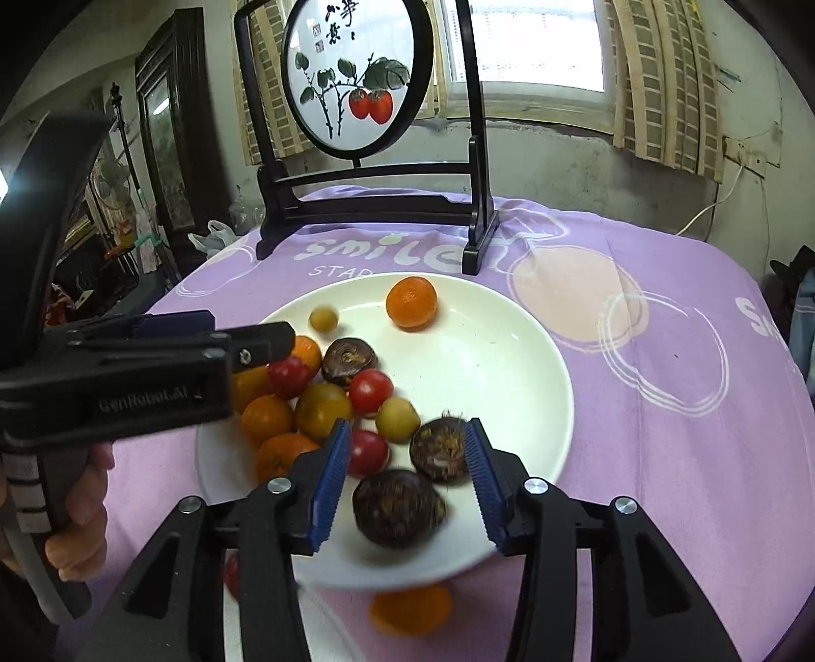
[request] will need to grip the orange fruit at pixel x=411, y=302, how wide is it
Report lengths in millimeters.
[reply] I'd say 43 millimeters.
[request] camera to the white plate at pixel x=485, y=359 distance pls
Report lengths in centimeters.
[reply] Roughly 23.3 centimeters from the viewpoint.
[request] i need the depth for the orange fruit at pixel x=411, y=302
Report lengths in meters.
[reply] It's roughly 0.250 meters from the lens.
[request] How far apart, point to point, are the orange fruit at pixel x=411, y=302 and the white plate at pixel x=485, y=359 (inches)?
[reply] Estimated: 2.9 inches.
